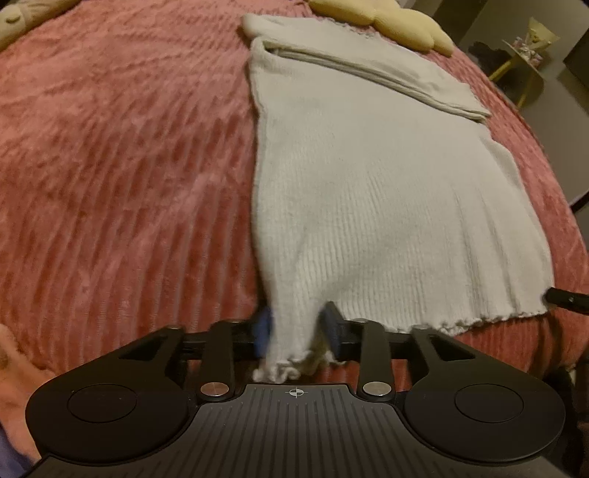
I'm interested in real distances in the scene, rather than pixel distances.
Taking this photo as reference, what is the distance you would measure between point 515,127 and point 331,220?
2.034 feet

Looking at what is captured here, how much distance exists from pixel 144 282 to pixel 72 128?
0.165m

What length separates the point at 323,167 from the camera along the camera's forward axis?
0.631ft

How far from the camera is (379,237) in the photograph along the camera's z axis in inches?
7.21

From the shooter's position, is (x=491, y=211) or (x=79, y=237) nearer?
(x=79, y=237)

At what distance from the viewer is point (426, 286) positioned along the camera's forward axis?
183 millimetres

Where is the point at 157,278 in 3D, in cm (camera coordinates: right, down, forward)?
(-8.1, 2.1, 14.6)

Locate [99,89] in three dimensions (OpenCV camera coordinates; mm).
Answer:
(-202, -159, 196)

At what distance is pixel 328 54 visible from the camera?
27.7 centimetres

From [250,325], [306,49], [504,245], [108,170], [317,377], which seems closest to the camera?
[250,325]

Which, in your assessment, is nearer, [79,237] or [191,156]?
[79,237]

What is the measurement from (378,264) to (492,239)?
0.155 meters

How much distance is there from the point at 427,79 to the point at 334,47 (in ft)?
0.596

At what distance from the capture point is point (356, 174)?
7.85 inches

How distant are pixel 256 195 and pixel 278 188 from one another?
0.051ft

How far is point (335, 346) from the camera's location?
104 millimetres

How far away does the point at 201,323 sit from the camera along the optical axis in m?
0.143

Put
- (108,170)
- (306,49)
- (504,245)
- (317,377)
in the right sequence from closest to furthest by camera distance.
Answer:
(317,377) < (108,170) < (504,245) < (306,49)

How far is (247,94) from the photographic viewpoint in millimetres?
229

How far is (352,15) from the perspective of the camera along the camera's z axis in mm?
427

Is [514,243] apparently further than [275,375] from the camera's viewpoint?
Yes

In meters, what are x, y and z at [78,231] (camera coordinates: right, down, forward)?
(-0.148, -0.008, 0.145)

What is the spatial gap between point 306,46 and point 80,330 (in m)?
0.391
